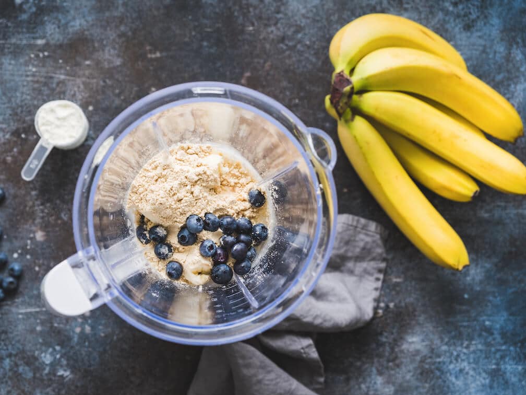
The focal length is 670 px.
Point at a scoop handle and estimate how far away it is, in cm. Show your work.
Position in the image: (35, 160)
Edges: (24, 179), (46, 142)
Apparent size = √((46 − 24)² + (179 − 142)²) = 43 px
Real size ≈ 3.9 cm
Depth = focal length × real size / apparent size = 670 × 3.9 / 43 = 60.8 cm
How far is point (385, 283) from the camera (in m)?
0.64
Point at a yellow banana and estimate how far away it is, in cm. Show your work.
Position in the image: (439, 88)
Edges: (363, 57), (523, 125)
Apparent size = √((523 − 363)² + (125 − 57)²) = 174 px
Real size ≈ 14.7 cm
Depth = focal length × real size / apparent size = 670 × 14.7 / 174 = 56.6 cm
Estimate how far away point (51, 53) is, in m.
0.64
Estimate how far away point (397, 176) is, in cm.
58.9
